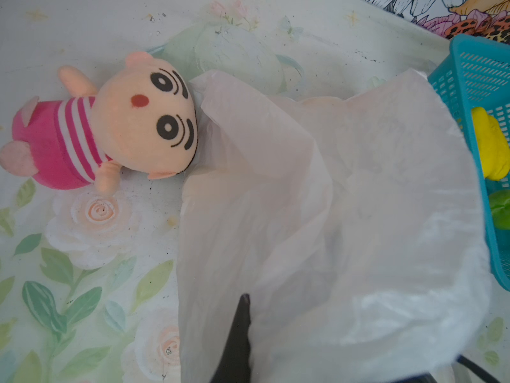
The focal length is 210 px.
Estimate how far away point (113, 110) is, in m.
0.198
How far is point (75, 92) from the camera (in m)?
0.233
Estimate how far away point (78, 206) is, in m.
0.253
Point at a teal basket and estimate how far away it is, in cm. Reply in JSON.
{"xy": [493, 76], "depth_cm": 40.7}
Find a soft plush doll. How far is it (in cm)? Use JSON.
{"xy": [129, 125], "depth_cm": 20.2}
